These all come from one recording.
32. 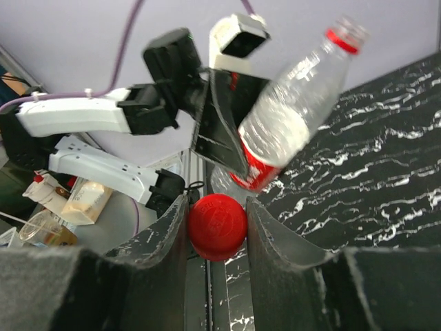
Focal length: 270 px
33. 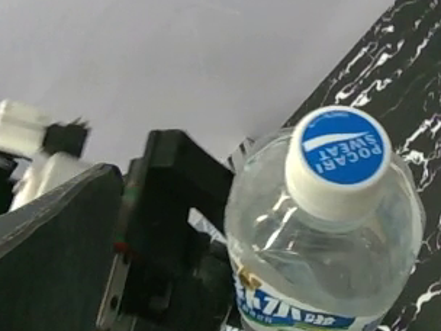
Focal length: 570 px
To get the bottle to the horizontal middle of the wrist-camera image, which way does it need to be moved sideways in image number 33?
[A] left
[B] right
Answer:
[A]
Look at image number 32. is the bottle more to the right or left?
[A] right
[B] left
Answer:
[A]
